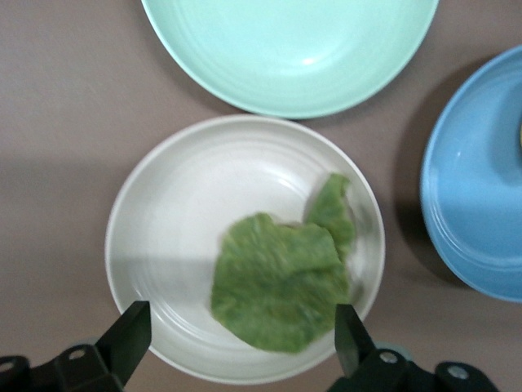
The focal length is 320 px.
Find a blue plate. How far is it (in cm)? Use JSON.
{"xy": [471, 167], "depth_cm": 24.6}
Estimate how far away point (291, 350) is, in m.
0.248
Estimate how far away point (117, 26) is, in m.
0.216
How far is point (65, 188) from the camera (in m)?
0.229
